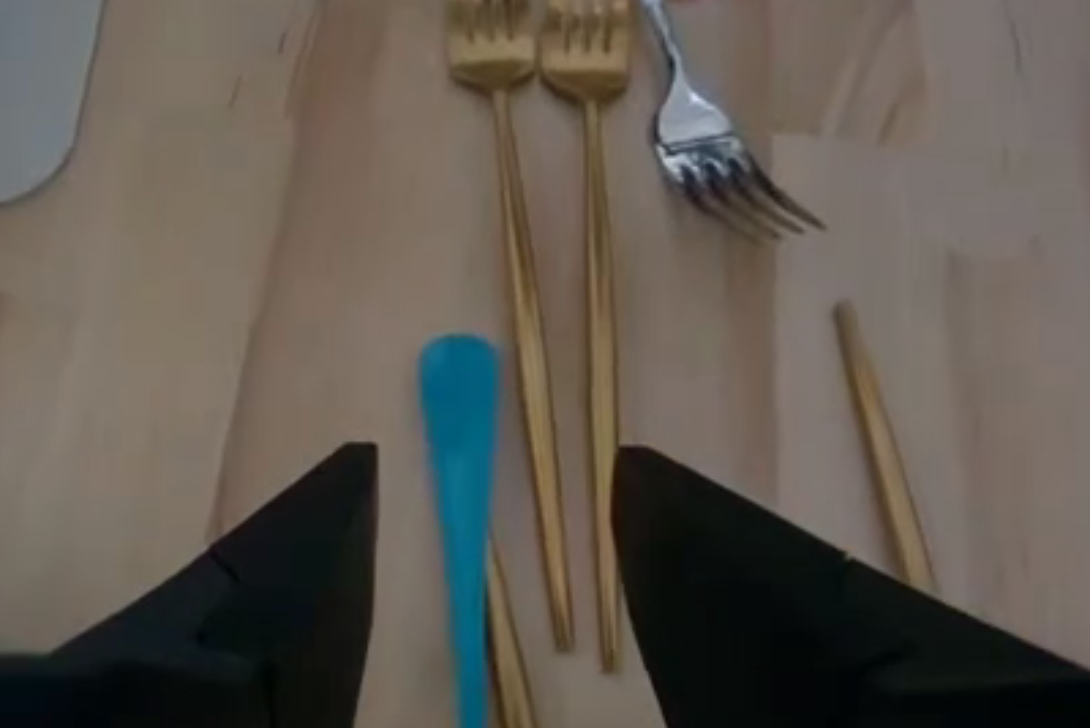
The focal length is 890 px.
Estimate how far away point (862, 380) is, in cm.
22.9
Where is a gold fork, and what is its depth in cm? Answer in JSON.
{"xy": [589, 20], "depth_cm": 27.1}
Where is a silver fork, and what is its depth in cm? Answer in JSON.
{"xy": [709, 167], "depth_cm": 25.3}
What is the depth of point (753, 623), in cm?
7.1
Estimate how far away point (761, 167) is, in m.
0.254
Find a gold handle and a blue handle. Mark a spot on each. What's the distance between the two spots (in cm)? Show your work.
Gold handle: at (516, 227), depth: about 24.5 cm
Blue handle: at (461, 361), depth: about 23.0 cm
Offset across the image: about 4.0 cm
Depth offset = 24.5 - 23.0 = 1.5 cm
Total distance = sqrt(offset across the image^2 + depth offset^2) = sqrt(4.0^2 + 1.5^2) = 4.3 cm
